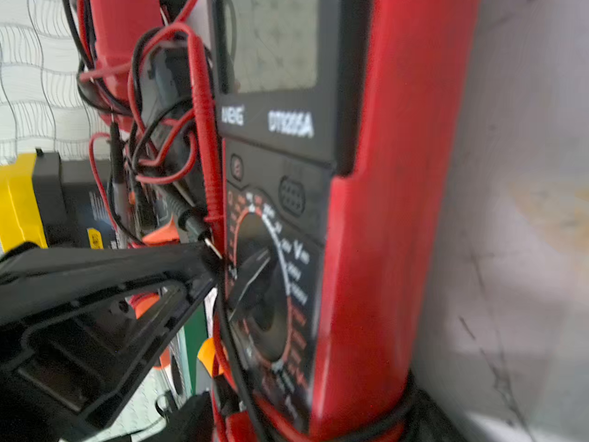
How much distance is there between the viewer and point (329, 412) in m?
0.069

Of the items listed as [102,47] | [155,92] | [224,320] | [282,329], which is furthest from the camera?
[102,47]

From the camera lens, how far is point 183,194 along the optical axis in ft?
0.499

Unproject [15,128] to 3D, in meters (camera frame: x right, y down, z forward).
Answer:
(-0.504, -0.154, 0.582)

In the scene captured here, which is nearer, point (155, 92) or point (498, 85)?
point (498, 85)

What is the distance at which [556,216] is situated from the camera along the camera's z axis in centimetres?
6.0

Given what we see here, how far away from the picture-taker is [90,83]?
217 millimetres

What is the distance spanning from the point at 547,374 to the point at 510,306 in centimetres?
1.4

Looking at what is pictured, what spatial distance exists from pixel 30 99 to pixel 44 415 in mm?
659

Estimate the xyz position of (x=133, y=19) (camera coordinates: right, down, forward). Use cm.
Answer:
(-9.7, -11.2, 19.4)

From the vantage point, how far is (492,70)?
0.066 metres

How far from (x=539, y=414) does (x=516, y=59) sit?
0.071 meters

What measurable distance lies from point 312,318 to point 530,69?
0.207 feet

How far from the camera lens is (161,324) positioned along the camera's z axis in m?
0.140

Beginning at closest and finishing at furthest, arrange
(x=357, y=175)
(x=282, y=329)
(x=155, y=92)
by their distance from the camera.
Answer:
(x=357, y=175) → (x=282, y=329) → (x=155, y=92)

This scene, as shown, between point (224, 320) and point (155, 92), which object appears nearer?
point (224, 320)

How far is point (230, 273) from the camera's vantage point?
0.112 metres

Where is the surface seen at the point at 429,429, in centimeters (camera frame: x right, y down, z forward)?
(3.3, 4.7, 7.3)

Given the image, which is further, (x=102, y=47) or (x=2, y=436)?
(x=102, y=47)

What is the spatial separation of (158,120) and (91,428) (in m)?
0.133

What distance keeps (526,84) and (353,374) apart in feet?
0.215

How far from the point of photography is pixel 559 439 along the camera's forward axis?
0.064 m

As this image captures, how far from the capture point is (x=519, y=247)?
6.6 centimetres
